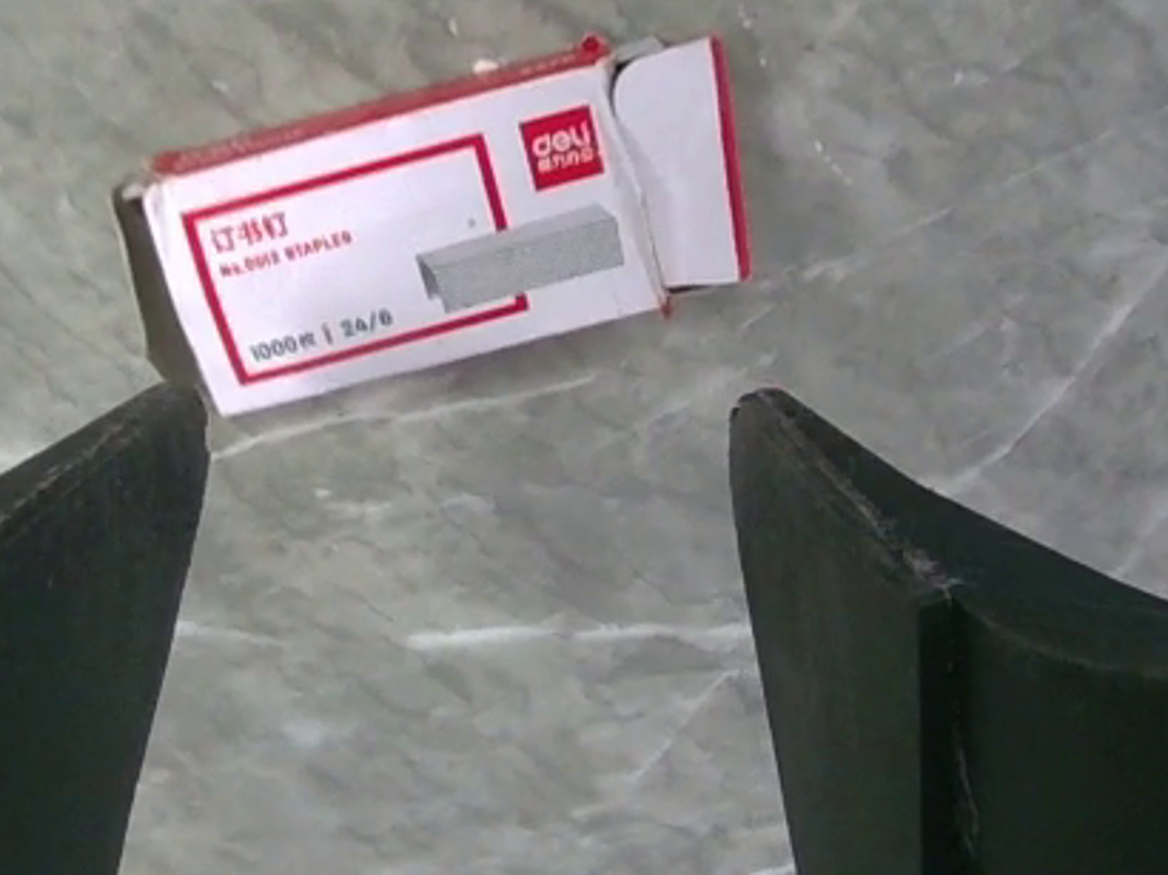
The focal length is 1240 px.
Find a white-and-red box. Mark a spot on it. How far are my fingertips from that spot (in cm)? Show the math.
Where the fingertips would meet: pixel (464, 420), depth ≈ 14.9 cm
White-and-red box: pixel (434, 226), depth ≈ 17.2 cm
Forward = object depth - fingertip depth = 17.2 - 14.9 = 2.3 cm
Right of the fingertips ≈ -0.5 cm
Down from the fingertips ≈ -2.4 cm
Total distance = √(forward² + right² + down²) = √(2.3² + (-0.5)² + (-2.4)²) = 3.4 cm
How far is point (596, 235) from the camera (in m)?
0.175
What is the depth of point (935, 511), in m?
0.101
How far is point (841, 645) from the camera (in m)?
0.100
